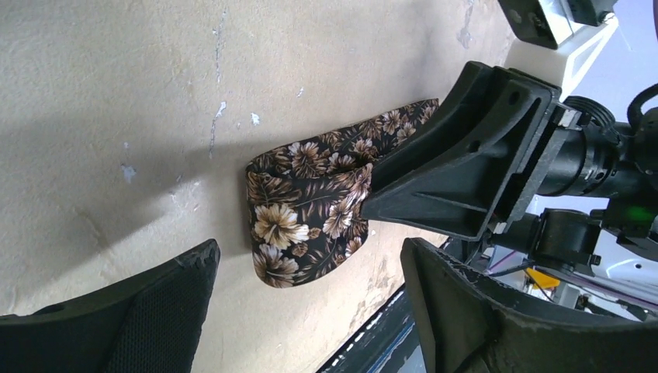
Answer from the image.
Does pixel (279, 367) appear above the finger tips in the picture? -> no
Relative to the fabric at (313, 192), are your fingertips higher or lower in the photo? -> lower
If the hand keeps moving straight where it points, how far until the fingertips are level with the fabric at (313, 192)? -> 3.4 centimeters
